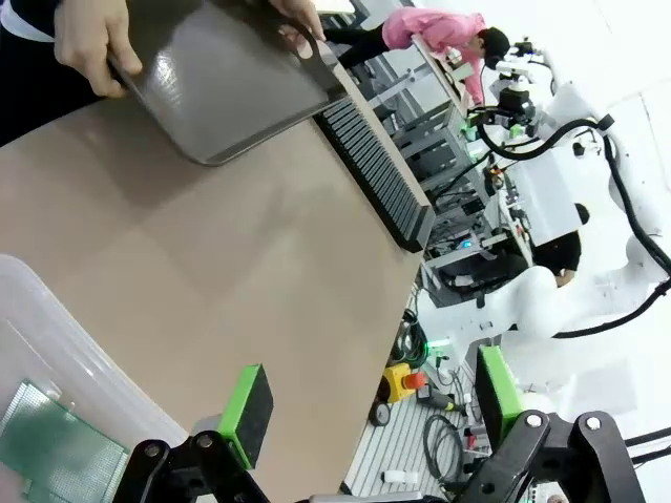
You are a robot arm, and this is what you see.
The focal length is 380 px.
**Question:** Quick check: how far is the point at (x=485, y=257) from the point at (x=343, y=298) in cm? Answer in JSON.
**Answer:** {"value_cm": 278.2}

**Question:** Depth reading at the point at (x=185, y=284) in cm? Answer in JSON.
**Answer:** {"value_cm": 41.2}

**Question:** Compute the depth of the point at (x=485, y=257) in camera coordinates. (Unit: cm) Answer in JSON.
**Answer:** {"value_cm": 310.5}

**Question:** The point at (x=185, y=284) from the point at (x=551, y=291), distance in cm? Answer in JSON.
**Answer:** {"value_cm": 82.3}

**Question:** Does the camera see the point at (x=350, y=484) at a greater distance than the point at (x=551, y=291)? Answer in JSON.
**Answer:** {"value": false}

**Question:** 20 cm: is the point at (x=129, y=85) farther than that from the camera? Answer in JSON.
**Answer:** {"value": true}

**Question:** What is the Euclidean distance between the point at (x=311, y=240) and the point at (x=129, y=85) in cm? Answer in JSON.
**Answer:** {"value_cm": 37.4}

